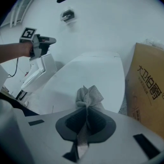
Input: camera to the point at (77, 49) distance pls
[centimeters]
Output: 67.7 cm
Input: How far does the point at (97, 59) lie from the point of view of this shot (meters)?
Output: 0.341 m
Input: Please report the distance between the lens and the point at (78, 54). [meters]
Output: 0.724 m
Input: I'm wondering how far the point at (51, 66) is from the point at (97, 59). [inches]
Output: 31.8 in
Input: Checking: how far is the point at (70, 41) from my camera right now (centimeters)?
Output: 62.3 cm
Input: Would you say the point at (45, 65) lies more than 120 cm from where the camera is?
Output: no
